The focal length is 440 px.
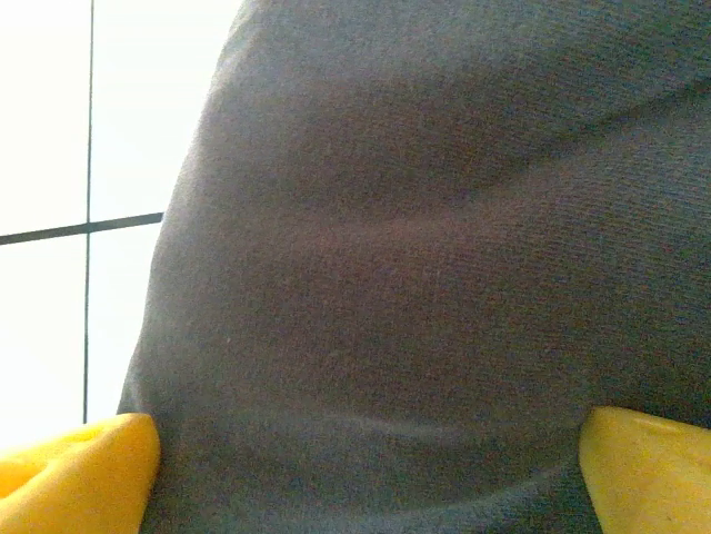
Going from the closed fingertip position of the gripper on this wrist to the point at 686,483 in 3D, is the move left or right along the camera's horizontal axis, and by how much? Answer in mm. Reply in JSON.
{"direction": "right", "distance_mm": 46}

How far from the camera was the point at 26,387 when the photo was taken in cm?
15.7

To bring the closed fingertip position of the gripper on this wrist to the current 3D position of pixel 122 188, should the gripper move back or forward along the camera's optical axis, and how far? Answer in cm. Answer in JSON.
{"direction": "forward", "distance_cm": 6.7}

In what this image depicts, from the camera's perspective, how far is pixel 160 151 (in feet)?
0.52

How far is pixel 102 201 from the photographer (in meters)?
0.16

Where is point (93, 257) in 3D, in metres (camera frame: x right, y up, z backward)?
(-0.095, 0.005, -0.159)

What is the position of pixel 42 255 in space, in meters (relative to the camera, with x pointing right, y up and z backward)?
(-0.117, 0.006, -0.163)

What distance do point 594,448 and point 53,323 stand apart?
17.4 centimetres

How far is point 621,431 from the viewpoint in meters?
0.08

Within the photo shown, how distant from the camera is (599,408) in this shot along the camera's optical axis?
0.08 metres

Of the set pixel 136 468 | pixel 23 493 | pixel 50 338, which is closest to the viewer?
pixel 23 493

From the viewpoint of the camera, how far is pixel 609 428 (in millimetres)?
82

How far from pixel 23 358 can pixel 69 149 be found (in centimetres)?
8.0

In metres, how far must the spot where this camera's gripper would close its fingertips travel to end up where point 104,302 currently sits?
0.11

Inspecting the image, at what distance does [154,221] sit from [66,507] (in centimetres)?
10.7

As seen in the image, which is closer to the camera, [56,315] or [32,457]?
[32,457]

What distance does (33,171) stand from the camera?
6.66 inches

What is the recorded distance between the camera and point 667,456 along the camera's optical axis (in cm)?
6.8

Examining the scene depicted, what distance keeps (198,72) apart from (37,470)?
0.14 m

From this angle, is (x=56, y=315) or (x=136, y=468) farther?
(x=56, y=315)

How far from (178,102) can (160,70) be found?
0.02 meters

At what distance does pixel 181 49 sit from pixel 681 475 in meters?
0.19

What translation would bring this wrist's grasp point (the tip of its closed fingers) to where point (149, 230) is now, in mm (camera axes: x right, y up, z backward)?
(-75, 49, -62)

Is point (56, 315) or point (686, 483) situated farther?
point (56, 315)

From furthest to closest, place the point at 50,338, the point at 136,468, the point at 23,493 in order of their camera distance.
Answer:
1. the point at 50,338
2. the point at 136,468
3. the point at 23,493

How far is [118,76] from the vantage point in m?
0.17

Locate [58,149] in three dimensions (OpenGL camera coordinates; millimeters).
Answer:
(-115, 47, -168)
